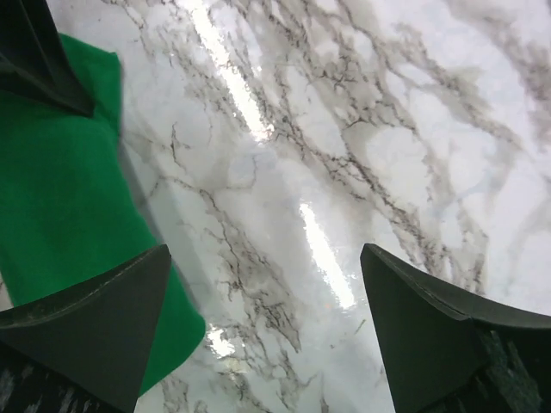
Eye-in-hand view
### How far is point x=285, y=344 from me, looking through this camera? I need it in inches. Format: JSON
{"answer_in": 9.7}

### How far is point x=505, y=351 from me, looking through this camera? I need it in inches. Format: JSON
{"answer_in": 2.2}

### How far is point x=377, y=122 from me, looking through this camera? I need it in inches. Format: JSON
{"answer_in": 9.7}

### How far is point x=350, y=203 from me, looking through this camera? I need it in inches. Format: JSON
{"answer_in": 9.7}

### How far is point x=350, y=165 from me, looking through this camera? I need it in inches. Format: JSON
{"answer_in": 9.7}

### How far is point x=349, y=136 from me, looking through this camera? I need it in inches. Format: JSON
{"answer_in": 9.6}

